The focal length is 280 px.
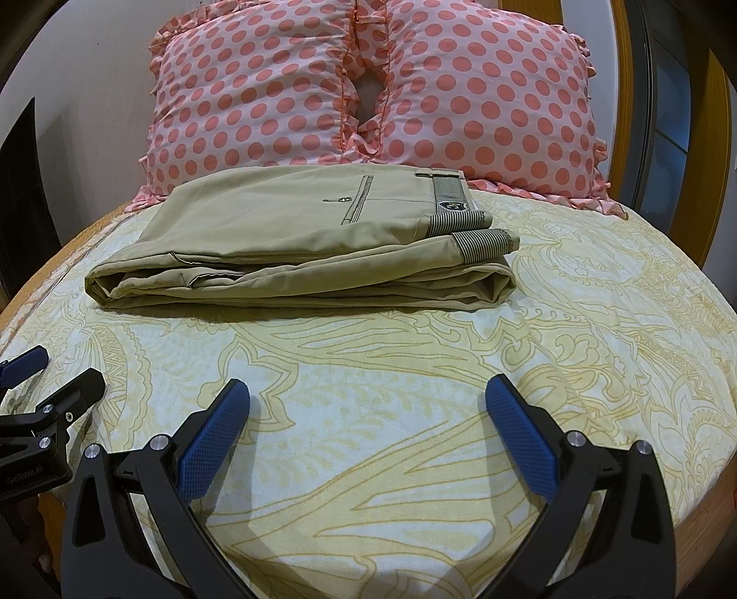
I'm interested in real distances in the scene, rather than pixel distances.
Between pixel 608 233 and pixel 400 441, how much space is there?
1.210ft

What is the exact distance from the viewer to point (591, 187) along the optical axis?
1.133 feet

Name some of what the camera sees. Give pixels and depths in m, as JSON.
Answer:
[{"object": "bed", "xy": [415, 369], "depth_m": 0.123}, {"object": "pants", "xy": [295, 249], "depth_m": 0.150}]

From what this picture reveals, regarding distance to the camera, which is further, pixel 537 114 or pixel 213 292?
pixel 537 114

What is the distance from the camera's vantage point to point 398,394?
113mm

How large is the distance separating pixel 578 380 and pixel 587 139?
1.447ft

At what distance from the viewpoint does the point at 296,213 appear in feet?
0.681

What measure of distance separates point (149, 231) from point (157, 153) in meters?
0.314

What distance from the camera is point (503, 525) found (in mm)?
66

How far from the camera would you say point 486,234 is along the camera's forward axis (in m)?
0.145

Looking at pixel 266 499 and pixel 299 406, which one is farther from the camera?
pixel 299 406

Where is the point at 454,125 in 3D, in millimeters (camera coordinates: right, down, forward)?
(123, -249, 336)

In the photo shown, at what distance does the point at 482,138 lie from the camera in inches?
13.18

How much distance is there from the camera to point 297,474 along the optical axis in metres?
0.086

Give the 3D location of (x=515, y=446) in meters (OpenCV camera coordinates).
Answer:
(0.050, 0.050, 0.078)

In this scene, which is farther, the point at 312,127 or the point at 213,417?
the point at 312,127

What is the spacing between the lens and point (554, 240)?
0.229m

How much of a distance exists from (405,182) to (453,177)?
0.181 ft
